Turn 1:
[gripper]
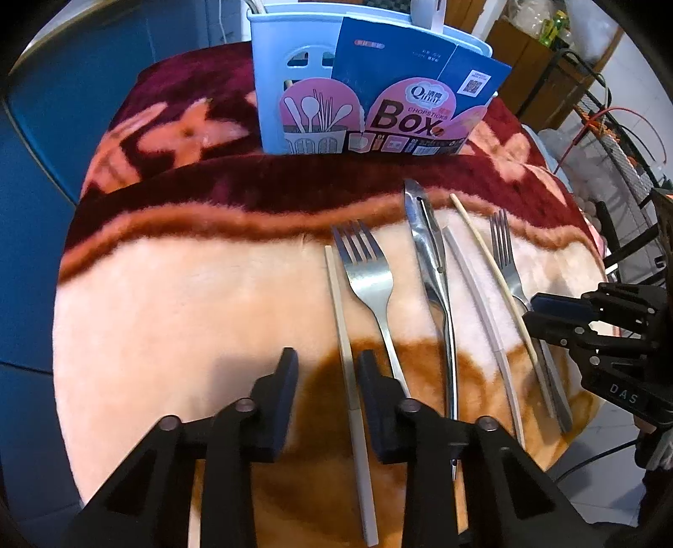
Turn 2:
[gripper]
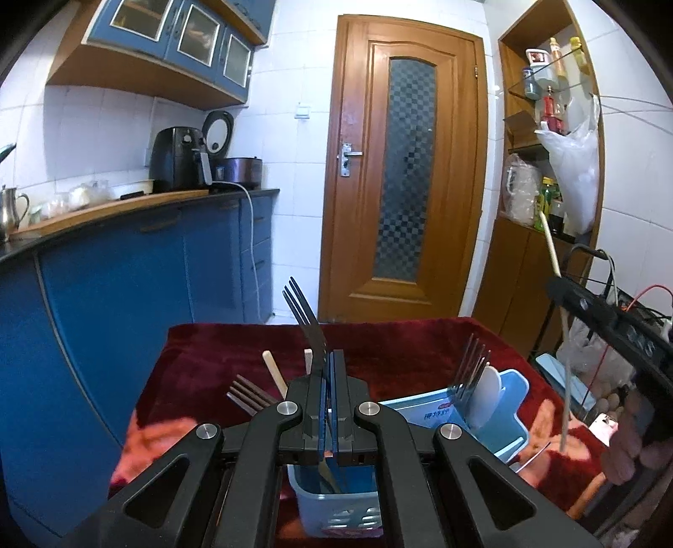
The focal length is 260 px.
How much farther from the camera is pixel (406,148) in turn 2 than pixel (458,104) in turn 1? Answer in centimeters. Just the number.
103.4

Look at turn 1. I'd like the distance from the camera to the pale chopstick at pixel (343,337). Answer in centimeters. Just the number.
12.9

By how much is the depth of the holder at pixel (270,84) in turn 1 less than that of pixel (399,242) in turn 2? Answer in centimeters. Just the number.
124.2

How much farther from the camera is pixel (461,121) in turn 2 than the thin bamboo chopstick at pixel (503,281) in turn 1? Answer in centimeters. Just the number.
89.3

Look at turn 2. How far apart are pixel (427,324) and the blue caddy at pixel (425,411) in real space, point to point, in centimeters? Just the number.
32.0

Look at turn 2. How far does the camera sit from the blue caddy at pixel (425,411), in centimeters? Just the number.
16.3

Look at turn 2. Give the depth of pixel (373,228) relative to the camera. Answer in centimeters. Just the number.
134.5

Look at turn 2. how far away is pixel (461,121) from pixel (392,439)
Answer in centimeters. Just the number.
151.5

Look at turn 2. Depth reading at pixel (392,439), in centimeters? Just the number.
6.3

